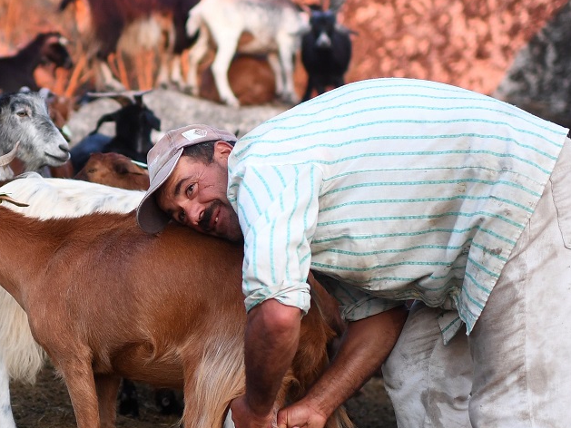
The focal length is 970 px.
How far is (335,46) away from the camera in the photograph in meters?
9.01

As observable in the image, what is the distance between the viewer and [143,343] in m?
3.61

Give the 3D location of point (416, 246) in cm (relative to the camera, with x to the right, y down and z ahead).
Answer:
(39, 10, 290)

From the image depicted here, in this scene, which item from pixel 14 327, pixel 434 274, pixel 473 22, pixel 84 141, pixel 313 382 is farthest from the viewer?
pixel 473 22

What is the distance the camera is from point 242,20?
9.22 meters

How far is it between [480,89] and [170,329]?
23.4ft

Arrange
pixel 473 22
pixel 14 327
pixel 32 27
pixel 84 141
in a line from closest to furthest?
pixel 14 327
pixel 84 141
pixel 473 22
pixel 32 27

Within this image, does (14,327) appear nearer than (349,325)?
No

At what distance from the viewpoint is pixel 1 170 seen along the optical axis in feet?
16.2

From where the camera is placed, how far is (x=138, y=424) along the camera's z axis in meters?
5.34

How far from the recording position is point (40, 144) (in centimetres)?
546

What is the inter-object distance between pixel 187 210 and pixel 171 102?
20.8 ft

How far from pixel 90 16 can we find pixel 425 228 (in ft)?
23.3

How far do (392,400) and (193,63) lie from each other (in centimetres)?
646

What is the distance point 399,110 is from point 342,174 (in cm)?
27

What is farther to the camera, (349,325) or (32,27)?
(32,27)

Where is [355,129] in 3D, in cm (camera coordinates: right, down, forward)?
(20, -25, 280)

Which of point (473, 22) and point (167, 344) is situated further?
point (473, 22)

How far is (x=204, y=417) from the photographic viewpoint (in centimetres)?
346

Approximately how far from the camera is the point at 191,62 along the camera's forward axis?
31.0ft

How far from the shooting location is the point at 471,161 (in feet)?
9.23

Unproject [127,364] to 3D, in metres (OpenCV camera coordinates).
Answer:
(-0.60, 0.57, 3.72)

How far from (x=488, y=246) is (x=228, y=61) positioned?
266 inches
